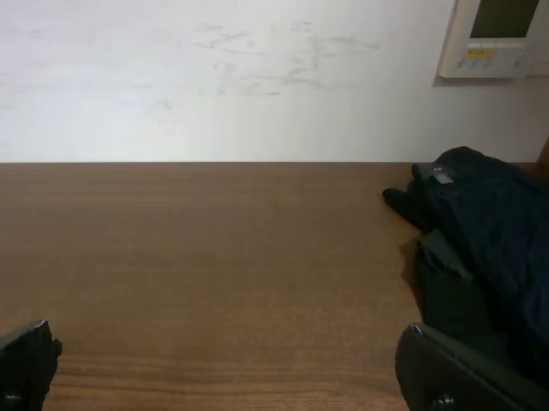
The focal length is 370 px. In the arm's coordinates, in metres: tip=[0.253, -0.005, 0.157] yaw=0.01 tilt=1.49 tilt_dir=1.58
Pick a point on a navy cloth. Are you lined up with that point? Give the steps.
Navy cloth: at (515, 220)
Going straight down, the gripper lands: below the image
Error right in the image ~ 0.292 m
Error up in the image ~ 0.254 m
Image right, in the arm's axes = (cos(yaw), sin(yaw)) = (cos(0.01), sin(0.01)) = (1.000, 0.010)
Image up, in the arm's axes = (-sin(yaw), cos(yaw)) = (-0.010, 1.000)
Move = error right * image right + error up * image up = 0.292 * (1.000, 0.010) + 0.254 * (-0.010, 1.000) = (0.289, 0.257) m
Goal = tip + move = (0.253, -0.005) + (0.289, 0.257) = (0.542, 0.252) m
Length of the move = sqrt(0.289**2 + 0.257**2) = 0.387 m
Lined up (within 0.02 m)? 0.387 >= 0.02, so no
